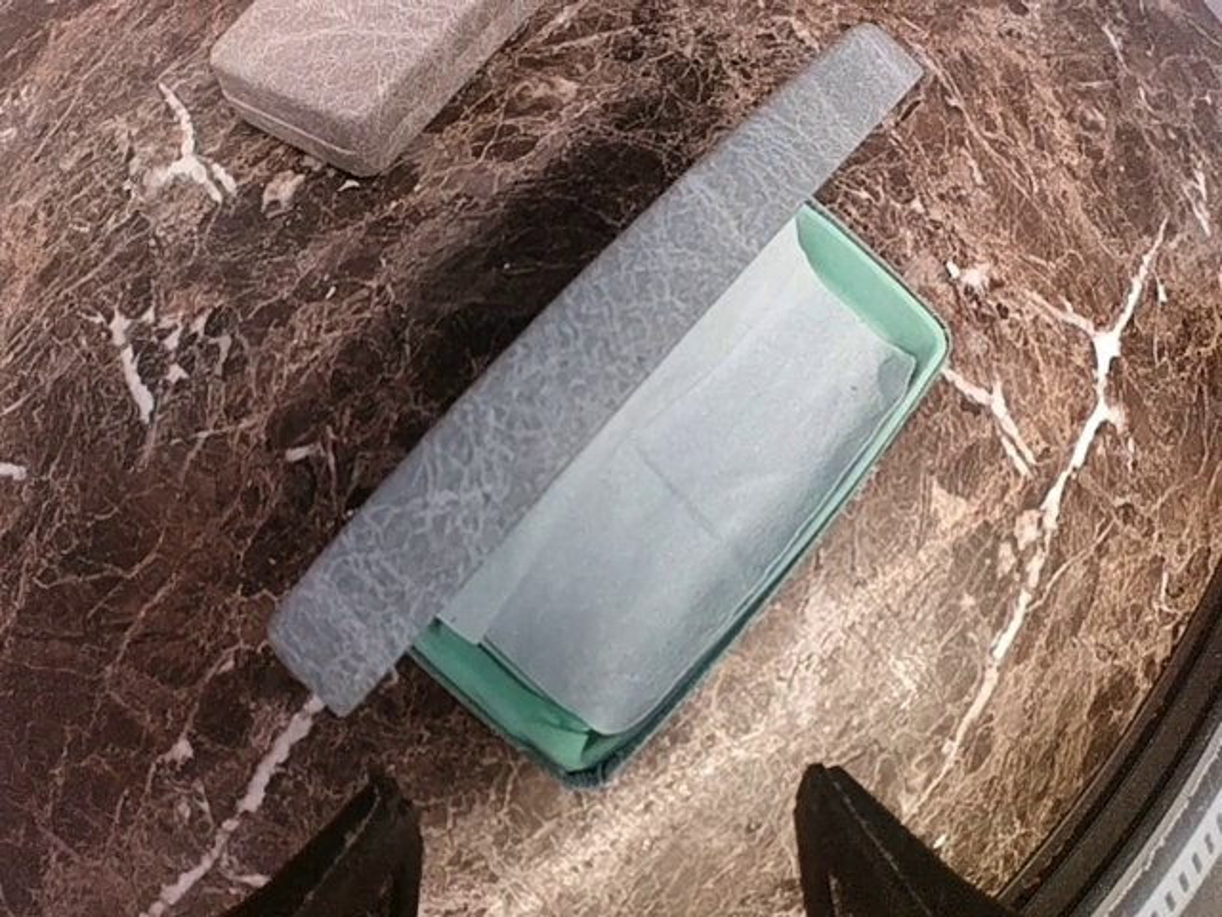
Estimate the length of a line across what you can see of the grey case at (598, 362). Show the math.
Actual span ~ 1.6 cm
Opposite edges: (544, 314), (632, 393)
Span in the image = sqrt((632 - 544)**2 + (393 - 314)**2) = 118 px
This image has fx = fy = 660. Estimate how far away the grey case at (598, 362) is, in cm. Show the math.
Depth = focal length * actual span / span in the image = 660 * 1.6 / 118 = 8.9 cm
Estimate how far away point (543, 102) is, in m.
0.18
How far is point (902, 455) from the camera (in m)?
0.18
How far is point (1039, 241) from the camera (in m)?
0.20
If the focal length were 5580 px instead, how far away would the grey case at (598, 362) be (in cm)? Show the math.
Depth = focal length * actual span / span in the image = 5580 * 1.6 / 118 = 75.7 cm
